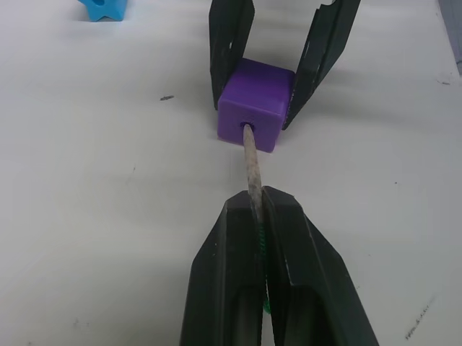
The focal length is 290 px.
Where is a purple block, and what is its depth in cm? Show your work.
Pixel: (255, 104)
Edge pixels: (220, 96), (286, 113)
Size in pixels = √((286 - 220)² + (113 - 96)²) = 68 px
Physical size ≈ 3.0 cm
Depth = focal length · physical size / size in pixels = 290 · 3.0 / 68 = 12.8 cm
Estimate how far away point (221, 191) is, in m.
0.13
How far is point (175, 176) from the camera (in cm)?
13.1
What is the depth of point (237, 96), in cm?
12.4
